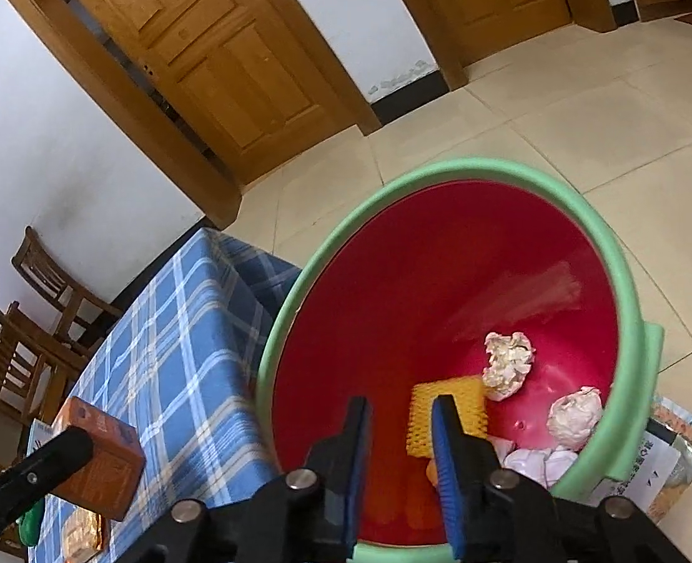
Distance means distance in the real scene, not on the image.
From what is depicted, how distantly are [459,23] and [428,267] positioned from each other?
1.786 metres

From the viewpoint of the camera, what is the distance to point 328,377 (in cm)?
30.9

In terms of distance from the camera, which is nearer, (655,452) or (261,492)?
(261,492)

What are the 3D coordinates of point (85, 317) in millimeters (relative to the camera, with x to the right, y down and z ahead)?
(-1847, 204, 2236)

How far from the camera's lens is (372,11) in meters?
1.294

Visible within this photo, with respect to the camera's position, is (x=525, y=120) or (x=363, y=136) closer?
(x=525, y=120)

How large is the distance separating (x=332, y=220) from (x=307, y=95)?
0.809 m

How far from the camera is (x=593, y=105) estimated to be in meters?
1.001

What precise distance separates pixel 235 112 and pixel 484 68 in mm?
1267

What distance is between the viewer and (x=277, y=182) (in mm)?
1923

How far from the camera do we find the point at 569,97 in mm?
1093

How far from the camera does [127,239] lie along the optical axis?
1.949m

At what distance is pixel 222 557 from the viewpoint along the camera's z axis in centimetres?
6.3

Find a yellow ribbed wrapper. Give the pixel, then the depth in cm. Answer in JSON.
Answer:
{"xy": [471, 398], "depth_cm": 34.6}

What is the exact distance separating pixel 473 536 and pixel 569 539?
20 millimetres

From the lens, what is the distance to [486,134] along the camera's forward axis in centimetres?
120.7

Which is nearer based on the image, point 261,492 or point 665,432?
point 261,492

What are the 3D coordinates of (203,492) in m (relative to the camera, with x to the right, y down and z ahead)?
(-0.085, 0.116, 0.184)
